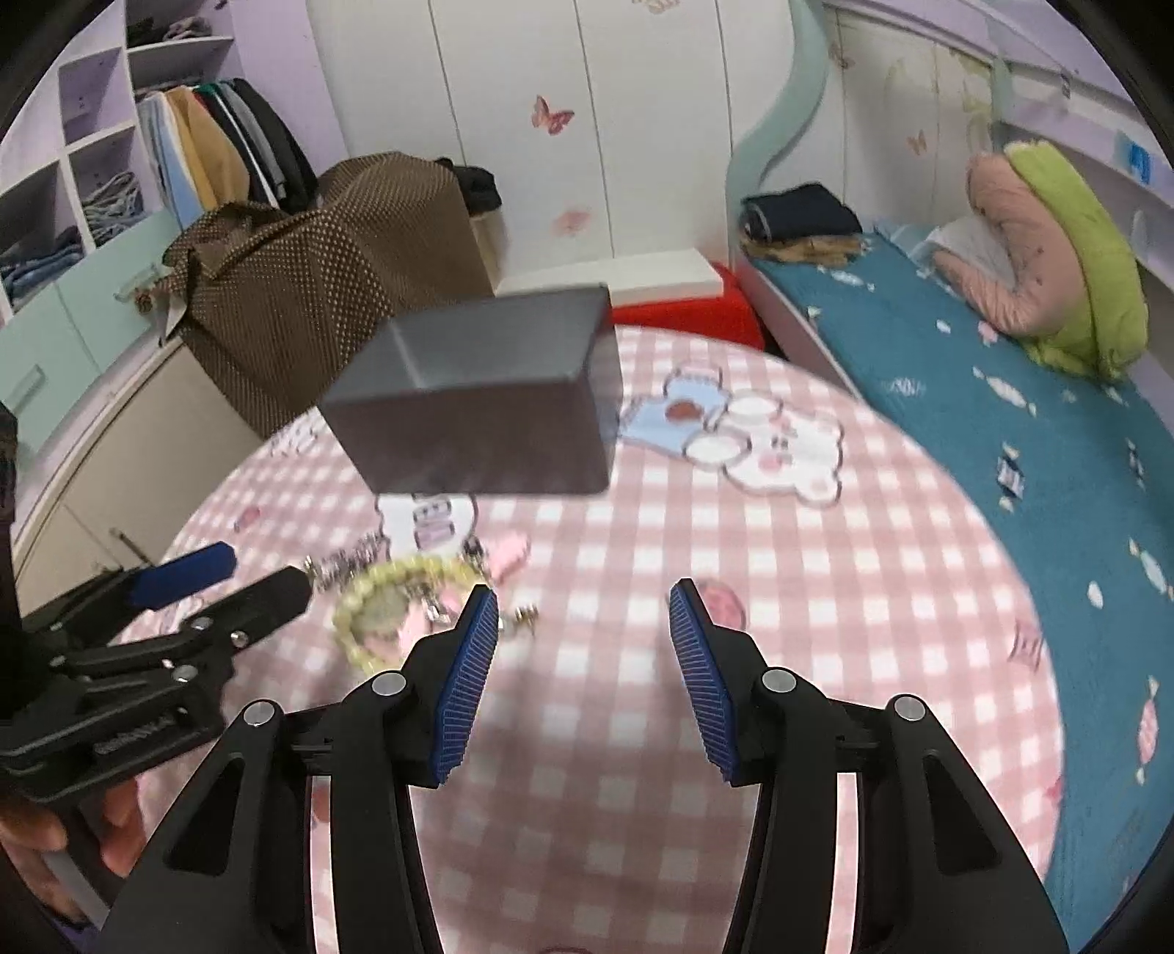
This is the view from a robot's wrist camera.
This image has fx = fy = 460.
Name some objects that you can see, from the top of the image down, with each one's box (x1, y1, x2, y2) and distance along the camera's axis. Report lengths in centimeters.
1. brown polka dot cloth: [163, 153, 492, 437], 62.6 cm
2. dark folded clothing: [436, 158, 503, 216], 101.8 cm
3. dark folded clothing: [740, 183, 862, 243], 94.7 cm
4. red box: [613, 263, 765, 351], 109.7 cm
5. dark gray box: [319, 286, 622, 495], 17.9 cm
6. yellow beaded bracelet: [332, 556, 487, 677], 18.5 cm

